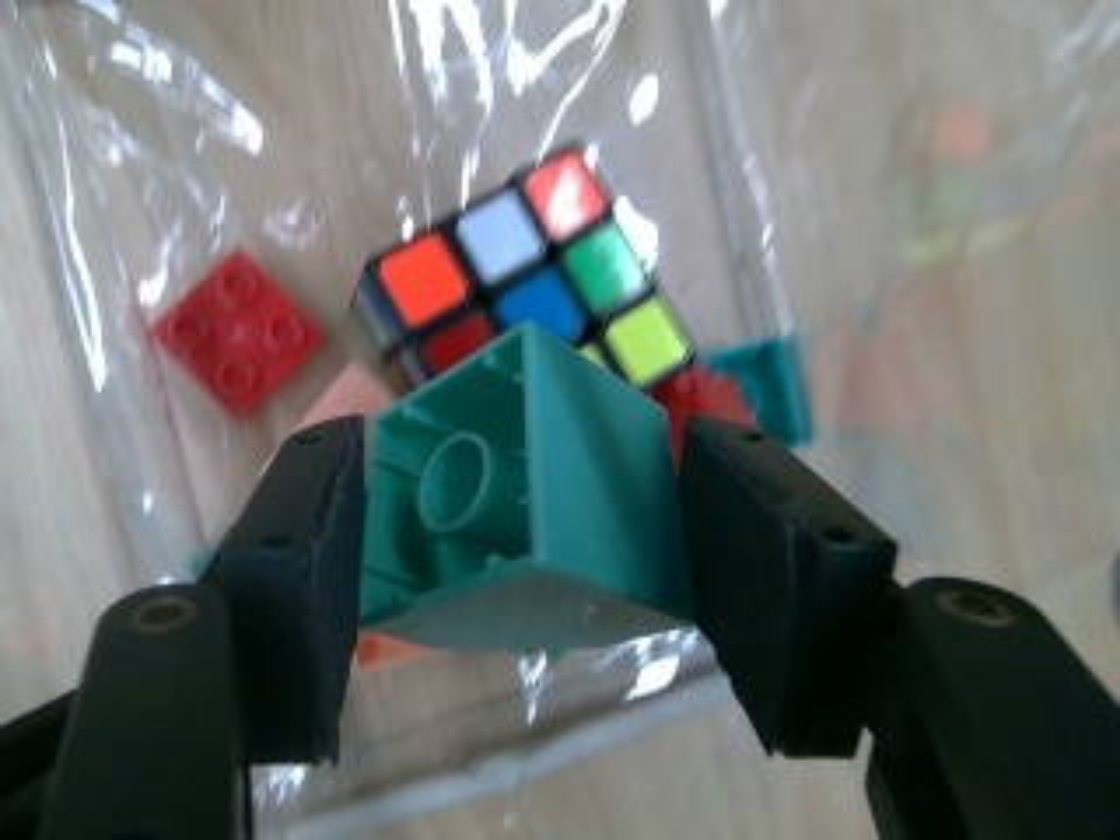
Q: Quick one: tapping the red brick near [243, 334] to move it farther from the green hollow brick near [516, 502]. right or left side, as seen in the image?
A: right
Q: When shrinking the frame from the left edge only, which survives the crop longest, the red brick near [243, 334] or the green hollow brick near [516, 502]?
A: the green hollow brick
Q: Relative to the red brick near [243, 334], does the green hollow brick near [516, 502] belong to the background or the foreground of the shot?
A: the foreground
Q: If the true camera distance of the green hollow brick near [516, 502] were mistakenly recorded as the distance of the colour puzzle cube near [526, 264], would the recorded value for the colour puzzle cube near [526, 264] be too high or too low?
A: too low
